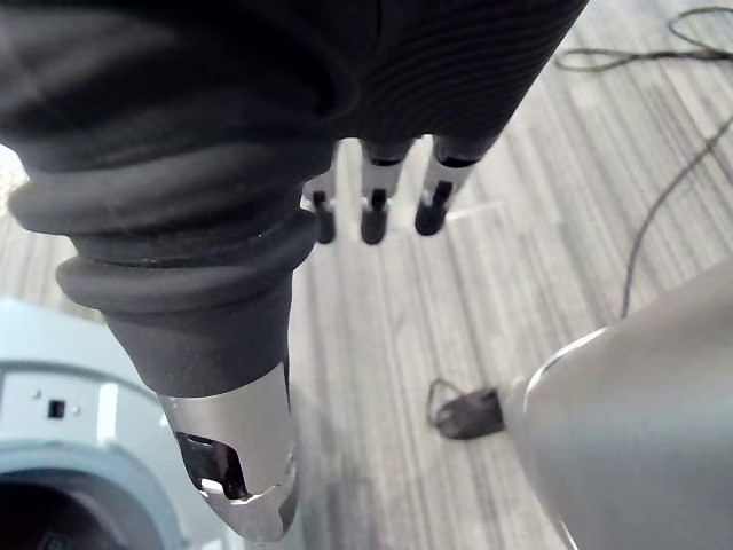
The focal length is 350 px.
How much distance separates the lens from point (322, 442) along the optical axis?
2.148ft

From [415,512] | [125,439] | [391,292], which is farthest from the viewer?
[391,292]

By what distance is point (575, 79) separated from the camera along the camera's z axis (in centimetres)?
73.9

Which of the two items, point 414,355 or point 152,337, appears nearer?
point 152,337

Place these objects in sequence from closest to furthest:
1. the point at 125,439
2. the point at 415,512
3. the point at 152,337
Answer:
the point at 152,337
the point at 125,439
the point at 415,512

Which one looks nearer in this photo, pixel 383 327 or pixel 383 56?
pixel 383 56

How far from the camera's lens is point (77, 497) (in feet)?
1.016

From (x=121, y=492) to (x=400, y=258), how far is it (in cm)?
57.5

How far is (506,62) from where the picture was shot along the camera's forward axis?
0.235ft

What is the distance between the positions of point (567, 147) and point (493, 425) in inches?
22.14

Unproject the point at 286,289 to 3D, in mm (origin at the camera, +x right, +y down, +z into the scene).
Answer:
(-14, 0, 69)

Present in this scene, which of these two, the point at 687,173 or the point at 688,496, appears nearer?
the point at 688,496

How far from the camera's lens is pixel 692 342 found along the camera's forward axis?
15.1 centimetres

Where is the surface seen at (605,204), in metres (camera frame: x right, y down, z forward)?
(0.462, -0.153, 0.646)

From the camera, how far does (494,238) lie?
69.0cm

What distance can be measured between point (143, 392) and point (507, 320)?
0.574 m

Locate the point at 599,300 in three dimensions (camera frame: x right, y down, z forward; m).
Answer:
(0.419, 0.024, 0.599)

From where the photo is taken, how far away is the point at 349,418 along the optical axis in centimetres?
65.4

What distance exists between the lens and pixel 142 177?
4.8 centimetres

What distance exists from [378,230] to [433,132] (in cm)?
10.1

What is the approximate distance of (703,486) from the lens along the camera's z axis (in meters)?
0.139

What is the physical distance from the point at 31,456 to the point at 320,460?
448 millimetres

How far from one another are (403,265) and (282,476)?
0.655 meters
